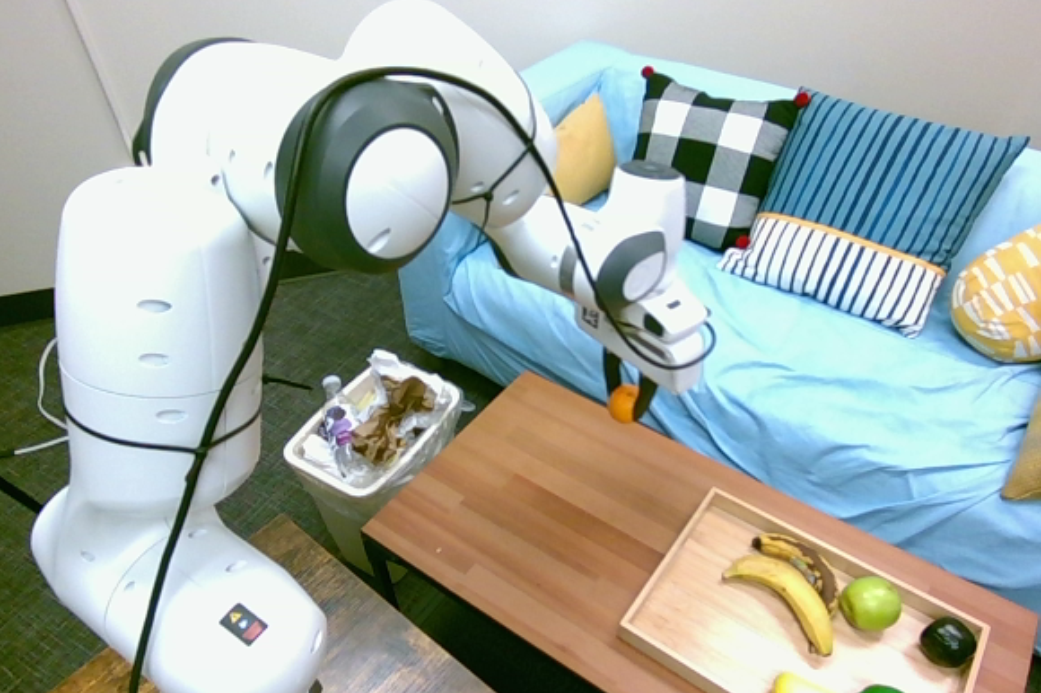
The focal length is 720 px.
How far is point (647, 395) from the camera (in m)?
0.950
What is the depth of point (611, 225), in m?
0.734
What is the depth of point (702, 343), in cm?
84.9
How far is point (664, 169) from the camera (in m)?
0.756
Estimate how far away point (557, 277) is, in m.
0.761
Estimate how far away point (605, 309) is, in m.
0.754
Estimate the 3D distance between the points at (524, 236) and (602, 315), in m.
0.205
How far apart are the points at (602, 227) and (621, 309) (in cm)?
8.7
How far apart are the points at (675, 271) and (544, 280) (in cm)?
16.4
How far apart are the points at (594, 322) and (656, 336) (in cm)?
12.7
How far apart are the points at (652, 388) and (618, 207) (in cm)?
27.8
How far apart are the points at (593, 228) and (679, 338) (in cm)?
17.7
